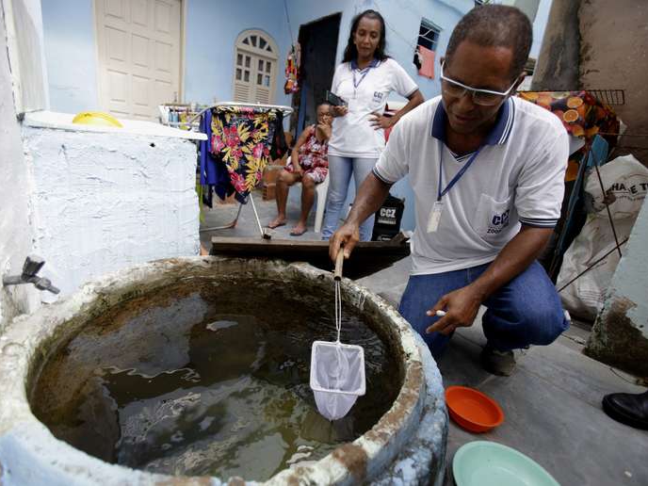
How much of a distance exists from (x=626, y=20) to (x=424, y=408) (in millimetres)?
4472

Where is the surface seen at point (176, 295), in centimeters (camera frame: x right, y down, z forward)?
(-60, 21, 151)

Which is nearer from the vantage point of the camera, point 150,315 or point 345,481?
point 345,481

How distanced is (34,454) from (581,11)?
5.33 meters

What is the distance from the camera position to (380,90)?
3.11m

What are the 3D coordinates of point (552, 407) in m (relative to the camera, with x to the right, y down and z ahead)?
(1.18, 0.85, 1.89)

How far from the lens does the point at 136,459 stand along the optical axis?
41.9 inches

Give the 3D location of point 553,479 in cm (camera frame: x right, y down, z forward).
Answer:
(83, 86, 132)

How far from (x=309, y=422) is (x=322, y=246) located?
2.33ft

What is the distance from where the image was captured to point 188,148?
6.88 feet

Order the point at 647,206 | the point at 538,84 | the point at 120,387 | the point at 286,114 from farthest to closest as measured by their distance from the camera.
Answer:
the point at 538,84, the point at 286,114, the point at 647,206, the point at 120,387

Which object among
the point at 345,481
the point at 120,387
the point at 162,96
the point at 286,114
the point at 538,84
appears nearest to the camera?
the point at 345,481

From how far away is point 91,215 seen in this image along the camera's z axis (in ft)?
6.33

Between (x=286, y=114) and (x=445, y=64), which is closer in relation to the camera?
(x=445, y=64)

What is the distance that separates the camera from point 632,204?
2.81 metres

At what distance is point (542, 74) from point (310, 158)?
2.73m

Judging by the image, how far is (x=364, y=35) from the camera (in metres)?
2.94

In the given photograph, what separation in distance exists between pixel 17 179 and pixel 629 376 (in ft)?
10.9

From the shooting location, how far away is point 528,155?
1.57 m

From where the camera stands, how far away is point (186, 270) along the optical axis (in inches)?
59.1

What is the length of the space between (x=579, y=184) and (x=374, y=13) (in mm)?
2340

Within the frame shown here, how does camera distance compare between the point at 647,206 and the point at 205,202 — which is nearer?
the point at 647,206

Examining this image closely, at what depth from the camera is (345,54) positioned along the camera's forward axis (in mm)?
3256
